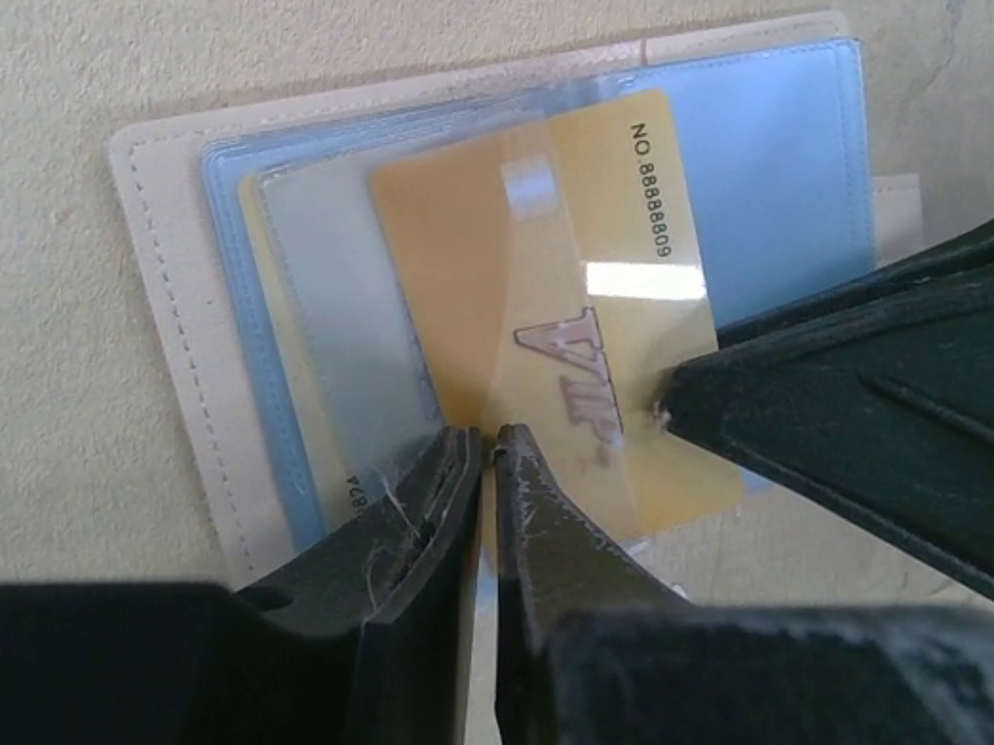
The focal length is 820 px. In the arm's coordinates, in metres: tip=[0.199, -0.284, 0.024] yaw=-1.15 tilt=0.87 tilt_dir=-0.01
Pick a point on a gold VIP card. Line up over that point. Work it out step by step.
Gold VIP card: at (536, 213)
Spot straight below the gripper: (458, 429)
Gap right in the picture ≈ 0.008 m
Gap up in the picture ≈ 0.042 m
Picture right, in the arm's axes = (cos(yaw), sin(yaw)) = (cos(-1.15), sin(-1.15)) = (0.408, -0.913)
Picture up, in the arm's axes = (-sin(yaw), cos(yaw)) = (0.913, 0.408)
Move = gap right × picture right + gap up × picture up = 0.008 × (0.408, -0.913) + 0.042 × (0.913, 0.408) = (0.042, 0.010) m
New position = tip + move = (0.199, -0.284) + (0.042, 0.010) = (0.241, -0.274) m
Length of the move = √(0.042² + 0.010²) = 0.043 m
Lined up before the move (within 0.02 m)? 0.043 ≥ 0.02, so no
